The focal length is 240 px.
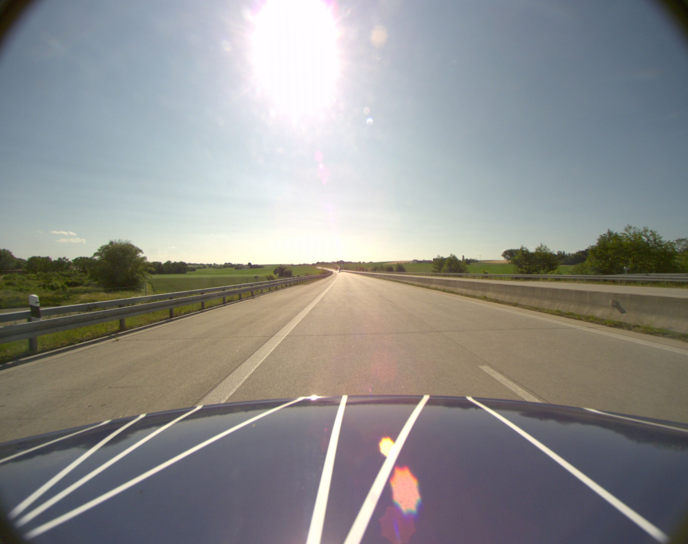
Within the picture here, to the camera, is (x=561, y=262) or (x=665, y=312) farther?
(x=561, y=262)

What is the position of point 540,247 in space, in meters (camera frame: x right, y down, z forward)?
(26.45, -3.72, 32.69)

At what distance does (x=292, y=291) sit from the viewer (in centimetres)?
2133

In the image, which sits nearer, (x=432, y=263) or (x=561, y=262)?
(x=561, y=262)

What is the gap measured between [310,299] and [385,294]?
507cm

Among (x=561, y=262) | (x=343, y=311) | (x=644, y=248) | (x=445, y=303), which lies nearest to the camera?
(x=343, y=311)

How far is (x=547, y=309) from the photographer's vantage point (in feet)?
26.4

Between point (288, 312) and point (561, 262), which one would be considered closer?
point (288, 312)

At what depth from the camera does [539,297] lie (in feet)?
27.9

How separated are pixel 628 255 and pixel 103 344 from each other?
37453 mm

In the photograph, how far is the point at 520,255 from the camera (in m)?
33.9

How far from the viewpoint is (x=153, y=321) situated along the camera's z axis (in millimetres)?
8558

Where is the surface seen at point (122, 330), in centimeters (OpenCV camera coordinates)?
(-654, 163, 709)

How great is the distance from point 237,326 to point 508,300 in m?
10.5

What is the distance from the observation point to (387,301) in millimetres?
12396

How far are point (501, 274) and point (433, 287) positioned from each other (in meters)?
19.3

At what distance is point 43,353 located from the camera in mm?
5248

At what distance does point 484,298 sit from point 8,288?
13507 cm

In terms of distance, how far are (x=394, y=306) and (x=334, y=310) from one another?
2734 millimetres

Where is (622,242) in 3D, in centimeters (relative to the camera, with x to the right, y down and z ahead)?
(2443, -287, 2129)

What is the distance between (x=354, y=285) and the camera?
86.0 ft

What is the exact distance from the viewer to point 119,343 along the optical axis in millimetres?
6281

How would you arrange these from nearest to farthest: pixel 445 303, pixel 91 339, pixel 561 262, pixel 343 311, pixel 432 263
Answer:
pixel 91 339 → pixel 343 311 → pixel 445 303 → pixel 561 262 → pixel 432 263
